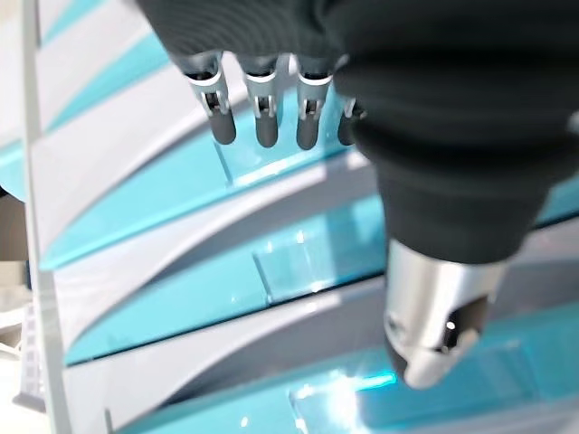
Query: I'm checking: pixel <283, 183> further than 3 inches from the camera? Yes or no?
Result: Yes
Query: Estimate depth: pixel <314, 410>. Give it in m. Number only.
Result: 0.119
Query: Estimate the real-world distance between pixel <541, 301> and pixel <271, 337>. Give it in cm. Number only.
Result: 11.1
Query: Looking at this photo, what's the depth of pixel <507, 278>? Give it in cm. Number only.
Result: 11.2
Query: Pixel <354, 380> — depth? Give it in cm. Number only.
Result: 11.6
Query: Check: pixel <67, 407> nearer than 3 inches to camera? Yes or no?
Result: No
